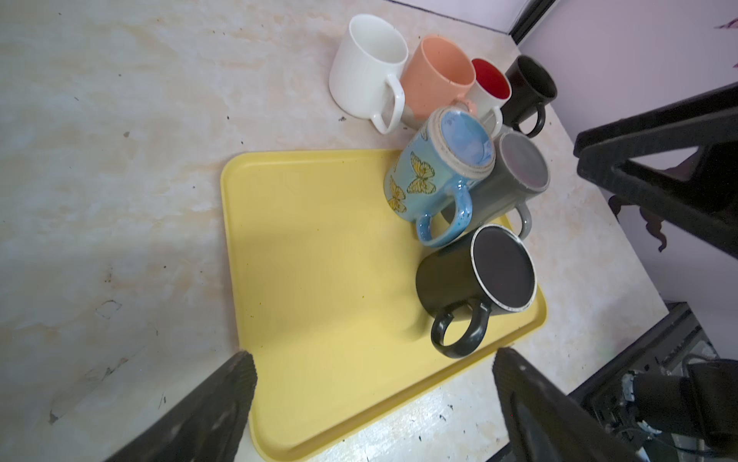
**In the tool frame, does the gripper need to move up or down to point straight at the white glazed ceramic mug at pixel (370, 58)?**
up

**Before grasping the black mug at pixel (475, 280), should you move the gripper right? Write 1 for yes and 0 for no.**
1

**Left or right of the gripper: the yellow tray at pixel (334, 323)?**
left

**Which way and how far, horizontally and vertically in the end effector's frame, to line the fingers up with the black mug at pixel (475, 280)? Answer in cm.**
right by 9.2 / down by 5.8

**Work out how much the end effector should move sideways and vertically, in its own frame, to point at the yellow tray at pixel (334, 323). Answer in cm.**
left by 3.7 / down by 11.5

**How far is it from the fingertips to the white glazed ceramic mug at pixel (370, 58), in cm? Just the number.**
31.0

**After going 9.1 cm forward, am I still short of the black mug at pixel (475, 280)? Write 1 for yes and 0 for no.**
1

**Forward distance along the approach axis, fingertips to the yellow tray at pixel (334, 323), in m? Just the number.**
0.128

